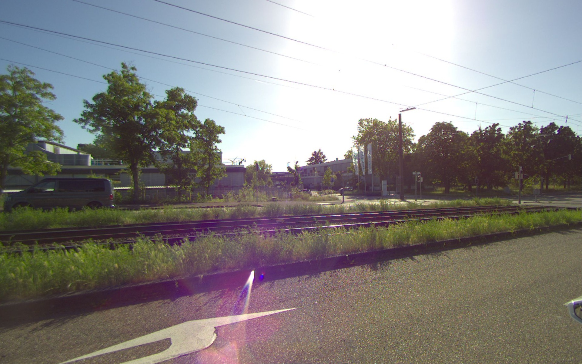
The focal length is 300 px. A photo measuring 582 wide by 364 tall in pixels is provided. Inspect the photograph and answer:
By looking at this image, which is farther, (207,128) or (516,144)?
(516,144)

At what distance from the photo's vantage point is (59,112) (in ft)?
74.9

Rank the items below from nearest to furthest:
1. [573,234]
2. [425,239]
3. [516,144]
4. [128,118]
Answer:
[425,239] < [573,234] < [128,118] < [516,144]

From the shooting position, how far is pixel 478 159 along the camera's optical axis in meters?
53.6

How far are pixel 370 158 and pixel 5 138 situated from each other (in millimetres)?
58543

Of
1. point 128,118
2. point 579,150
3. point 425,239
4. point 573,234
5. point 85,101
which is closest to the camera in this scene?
point 425,239

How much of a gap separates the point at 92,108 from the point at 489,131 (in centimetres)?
5504

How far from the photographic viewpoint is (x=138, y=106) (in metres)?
23.0

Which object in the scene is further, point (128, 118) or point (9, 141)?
point (9, 141)

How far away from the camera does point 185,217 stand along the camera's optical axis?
11608 millimetres

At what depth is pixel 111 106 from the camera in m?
21.5

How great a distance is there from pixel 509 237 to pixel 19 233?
13.8m

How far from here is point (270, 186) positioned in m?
35.6

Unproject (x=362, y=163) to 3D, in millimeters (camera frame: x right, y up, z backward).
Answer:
(14533, 4260, -62250)

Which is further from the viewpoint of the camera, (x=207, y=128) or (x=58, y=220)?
(x=207, y=128)

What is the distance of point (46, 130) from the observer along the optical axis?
22.0m

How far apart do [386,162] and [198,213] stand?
56.3 m

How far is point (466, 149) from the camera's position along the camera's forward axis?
2034 inches

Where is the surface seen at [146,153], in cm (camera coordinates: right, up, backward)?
(-1135, 224, -2305)

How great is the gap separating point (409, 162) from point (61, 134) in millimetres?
52044

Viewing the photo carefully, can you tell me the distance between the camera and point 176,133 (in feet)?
80.0

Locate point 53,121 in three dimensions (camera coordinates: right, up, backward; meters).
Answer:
(-18.57, 4.63, -23.09)

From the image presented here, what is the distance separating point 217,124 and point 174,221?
19567 millimetres
